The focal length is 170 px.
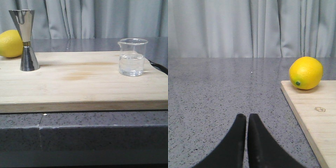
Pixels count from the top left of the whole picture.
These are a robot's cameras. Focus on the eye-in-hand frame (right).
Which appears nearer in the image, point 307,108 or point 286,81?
point 307,108

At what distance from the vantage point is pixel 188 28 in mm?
671

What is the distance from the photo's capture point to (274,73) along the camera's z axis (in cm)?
54.2

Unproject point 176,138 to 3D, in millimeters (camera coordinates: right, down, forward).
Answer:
(-111, 79, 255)

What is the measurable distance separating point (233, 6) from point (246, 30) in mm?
103

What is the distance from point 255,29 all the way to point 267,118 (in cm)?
48.4

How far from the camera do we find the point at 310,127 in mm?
253

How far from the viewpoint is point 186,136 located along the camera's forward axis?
25.9cm

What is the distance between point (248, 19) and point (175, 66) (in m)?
0.330

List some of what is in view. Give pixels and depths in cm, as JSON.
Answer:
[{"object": "gray table", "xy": [205, 91], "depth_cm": 40.9}]

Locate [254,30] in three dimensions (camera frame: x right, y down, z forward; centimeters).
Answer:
(0.9, -22.0, 70.3)

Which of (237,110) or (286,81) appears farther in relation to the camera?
(286,81)

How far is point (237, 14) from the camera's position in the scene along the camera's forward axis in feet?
2.191

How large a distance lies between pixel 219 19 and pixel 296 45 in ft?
1.079

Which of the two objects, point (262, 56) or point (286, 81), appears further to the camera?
point (262, 56)

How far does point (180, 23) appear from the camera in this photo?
0.661m

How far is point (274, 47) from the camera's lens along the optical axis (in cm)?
71.8

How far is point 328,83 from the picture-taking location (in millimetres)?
413
